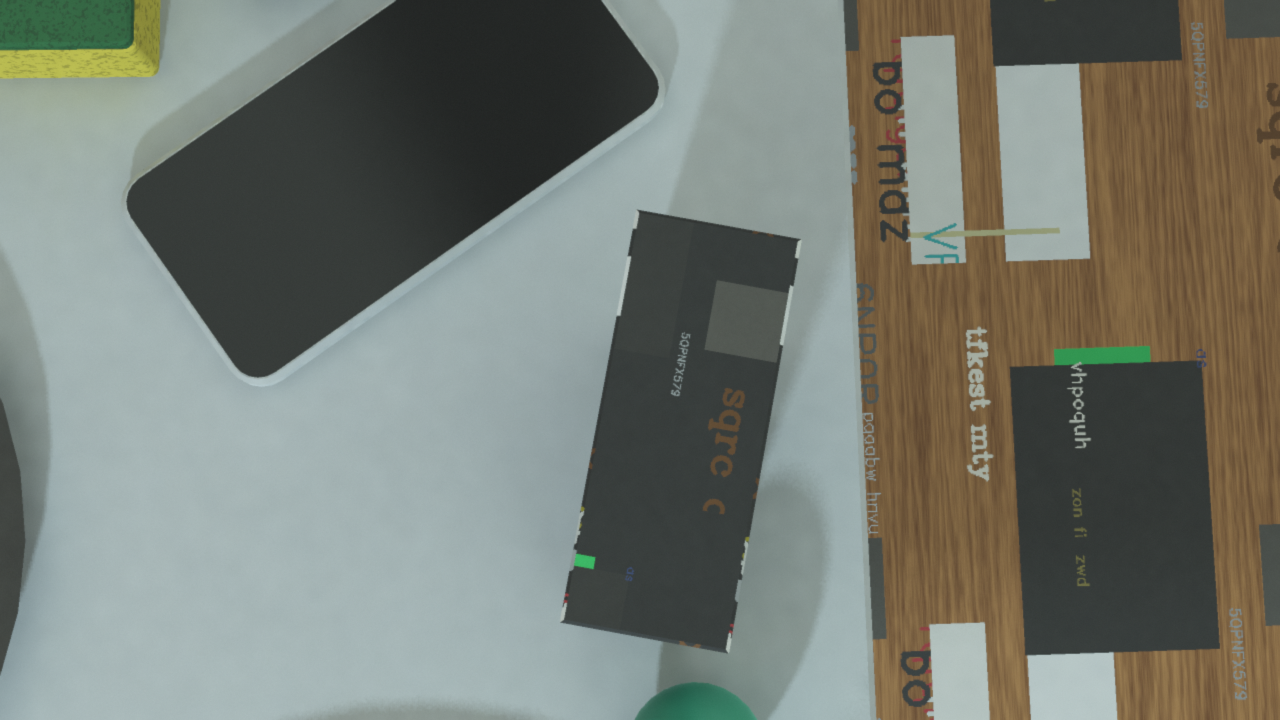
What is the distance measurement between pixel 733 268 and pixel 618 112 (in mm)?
187

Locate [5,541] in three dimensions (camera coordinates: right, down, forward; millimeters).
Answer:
(-184, 53, 599)

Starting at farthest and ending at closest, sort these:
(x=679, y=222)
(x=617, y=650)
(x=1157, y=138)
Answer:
(x=1157, y=138)
(x=617, y=650)
(x=679, y=222)

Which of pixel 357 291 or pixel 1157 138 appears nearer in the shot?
pixel 357 291

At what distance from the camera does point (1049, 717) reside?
51.20 inches

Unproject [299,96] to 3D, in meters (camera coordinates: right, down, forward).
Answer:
(-0.102, -0.079, 0.620)

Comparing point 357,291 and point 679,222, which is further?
point 357,291

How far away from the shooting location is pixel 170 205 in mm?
617

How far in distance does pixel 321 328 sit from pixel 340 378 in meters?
0.02

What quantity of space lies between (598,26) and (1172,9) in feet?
2.70

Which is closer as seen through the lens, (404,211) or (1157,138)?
(404,211)

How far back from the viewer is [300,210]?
0.62m

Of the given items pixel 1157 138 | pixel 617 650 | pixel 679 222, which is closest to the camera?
pixel 679 222

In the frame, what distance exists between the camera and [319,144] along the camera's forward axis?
24.36 inches

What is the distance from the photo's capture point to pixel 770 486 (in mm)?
616

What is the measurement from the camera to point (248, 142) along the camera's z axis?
61.9 centimetres

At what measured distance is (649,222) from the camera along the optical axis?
0.45 meters

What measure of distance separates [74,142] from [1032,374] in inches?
32.26

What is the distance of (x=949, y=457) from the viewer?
1.32m

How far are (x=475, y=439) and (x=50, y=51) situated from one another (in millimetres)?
167

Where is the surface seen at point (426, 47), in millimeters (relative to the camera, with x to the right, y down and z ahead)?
(-64, -94, 622)

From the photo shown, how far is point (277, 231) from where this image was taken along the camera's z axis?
0.62 metres

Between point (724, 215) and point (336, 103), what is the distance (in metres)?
0.12
